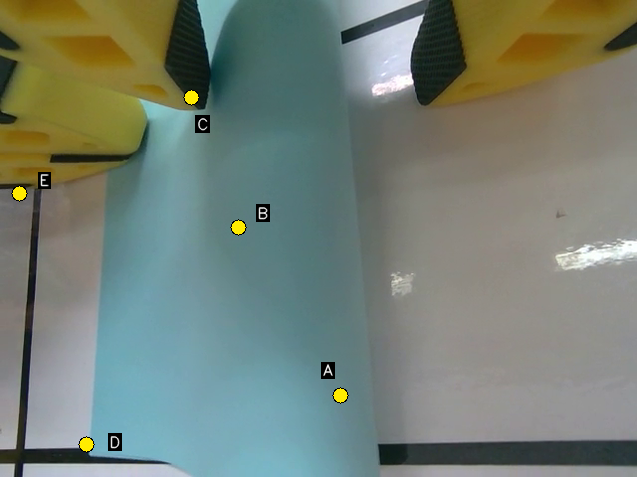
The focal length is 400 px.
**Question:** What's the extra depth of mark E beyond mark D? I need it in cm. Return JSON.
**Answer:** {"result_cm": 3.3}

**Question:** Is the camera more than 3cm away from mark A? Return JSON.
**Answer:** {"result": true}

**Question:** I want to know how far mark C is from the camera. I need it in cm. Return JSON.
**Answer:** {"result_cm": 8.3}

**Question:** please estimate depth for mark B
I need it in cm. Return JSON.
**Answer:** {"result_cm": 9.4}

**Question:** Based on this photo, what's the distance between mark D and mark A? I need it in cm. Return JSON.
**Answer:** {"result_cm": 8.1}

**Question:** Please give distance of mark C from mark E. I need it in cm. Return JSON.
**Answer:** {"result_cm": 10.4}

